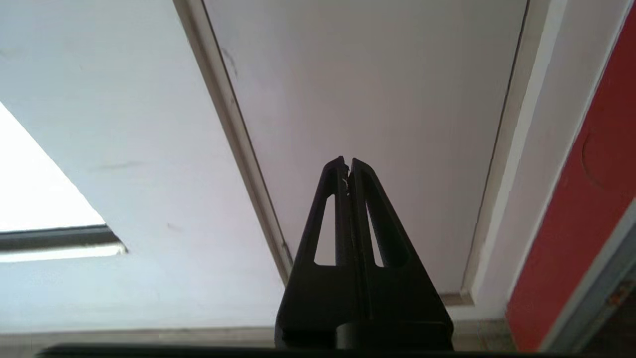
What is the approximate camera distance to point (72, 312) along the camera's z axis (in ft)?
3.762

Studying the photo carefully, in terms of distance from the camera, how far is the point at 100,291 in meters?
1.037

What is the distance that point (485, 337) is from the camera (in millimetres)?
1058

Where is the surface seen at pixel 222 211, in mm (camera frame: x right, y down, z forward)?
(-225, 69, 766)

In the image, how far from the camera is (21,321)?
1223 millimetres

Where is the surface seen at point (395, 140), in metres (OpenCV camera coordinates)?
(0.160, -0.084, 0.656)

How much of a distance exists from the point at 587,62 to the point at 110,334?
5.250 ft

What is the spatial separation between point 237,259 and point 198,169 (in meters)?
0.309

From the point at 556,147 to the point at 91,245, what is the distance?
117.6 centimetres

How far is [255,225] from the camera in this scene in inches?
31.28

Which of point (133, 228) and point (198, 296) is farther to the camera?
point (198, 296)

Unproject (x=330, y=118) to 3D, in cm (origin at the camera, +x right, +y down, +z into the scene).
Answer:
(2.6, -12.4, 63.2)

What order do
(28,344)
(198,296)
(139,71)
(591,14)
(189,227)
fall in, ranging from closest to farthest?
(591,14) → (139,71) → (189,227) → (198,296) → (28,344)

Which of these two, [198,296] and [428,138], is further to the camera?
[198,296]

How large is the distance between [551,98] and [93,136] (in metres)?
0.865

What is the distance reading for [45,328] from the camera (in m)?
1.247

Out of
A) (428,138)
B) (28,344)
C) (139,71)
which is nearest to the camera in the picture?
(139,71)

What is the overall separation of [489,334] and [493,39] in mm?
948

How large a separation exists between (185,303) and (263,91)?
0.792 meters

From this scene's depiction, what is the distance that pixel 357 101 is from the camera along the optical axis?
60.7 centimetres

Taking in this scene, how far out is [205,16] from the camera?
0.527 meters

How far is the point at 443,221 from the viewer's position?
797 millimetres

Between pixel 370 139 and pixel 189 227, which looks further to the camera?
pixel 189 227
